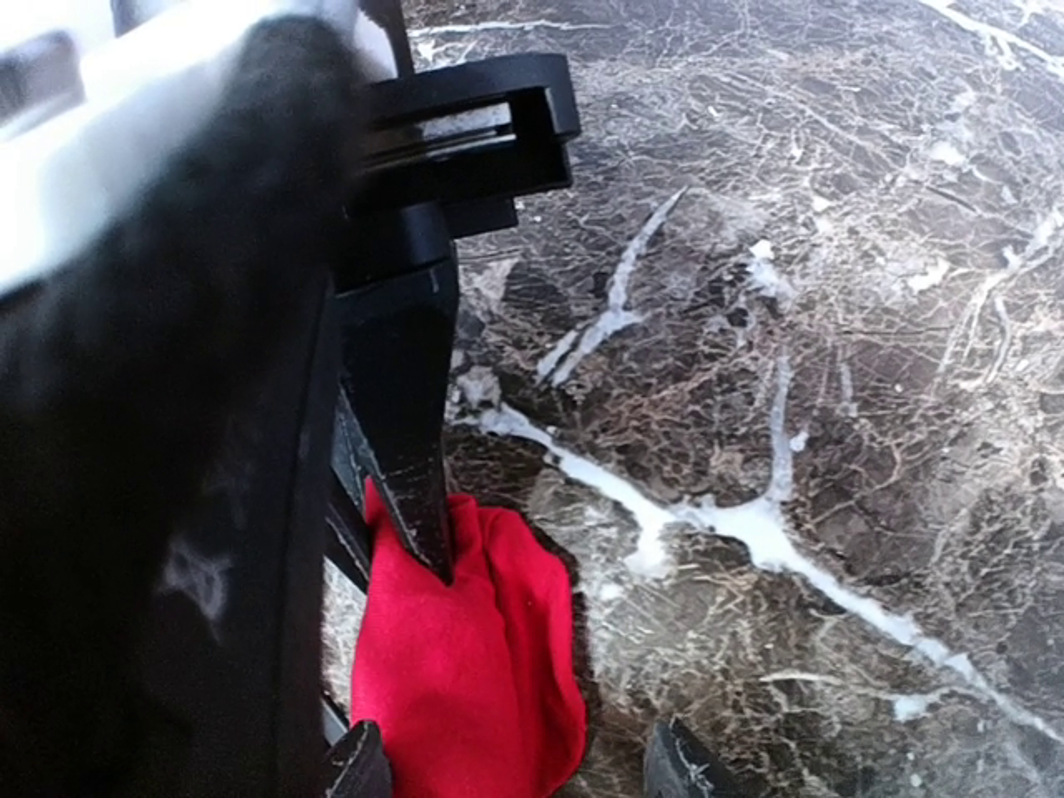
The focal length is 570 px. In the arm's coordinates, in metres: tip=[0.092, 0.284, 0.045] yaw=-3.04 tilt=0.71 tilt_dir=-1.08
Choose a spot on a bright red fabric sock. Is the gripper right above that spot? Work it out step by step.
Bright red fabric sock: pixel (463, 677)
Where the gripper would land: (581, 548)
Gap right in the picture ≈ -0.016 m
Gap up in the picture ≈ -0.020 m
Picture right, in the arm's axes = (cos(yaw), sin(yaw)) = (cos(-3.04), sin(-3.04)) = (-0.995, -0.101)
Picture up, in the arm's axes = (-sin(yaw), cos(yaw)) = (0.101, -0.995)
Move = gap right × picture right + gap up × picture up = -0.016 × (-0.995, -0.101) + (-0.020) × (0.101, -0.995) = (0.014, 0.022) m
Goal = tip + move = (0.092, 0.284) + (0.014, 0.022) = (0.106, 0.306) m
Length of the move = √(0.014² + 0.022²) = 0.026 m
Lined up (within 0.02 m)? 0.026 ≥ 0.02, so no
